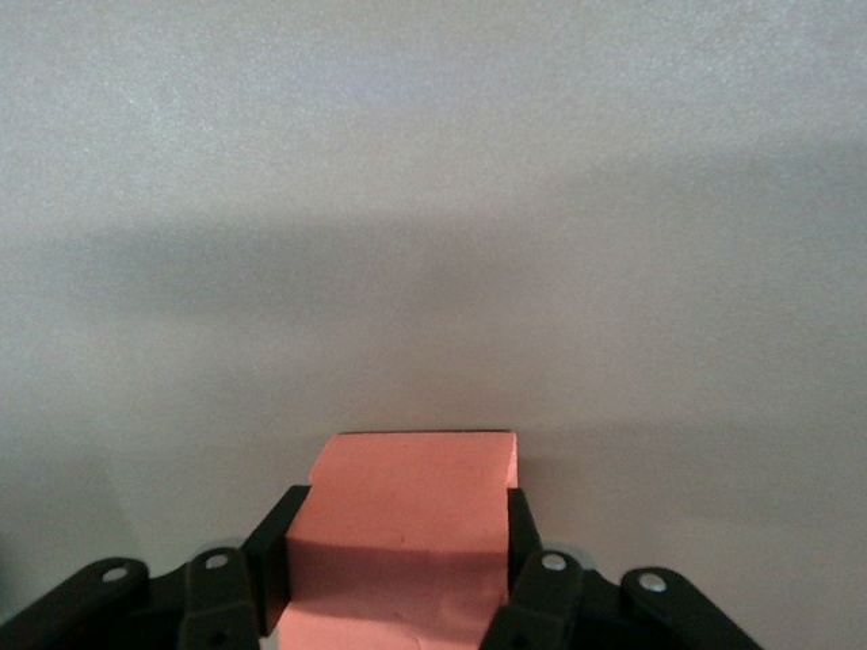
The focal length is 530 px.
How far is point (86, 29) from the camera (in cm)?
14.7
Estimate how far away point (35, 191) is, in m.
0.166
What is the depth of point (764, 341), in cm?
15.1
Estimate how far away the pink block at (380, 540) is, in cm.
12.8
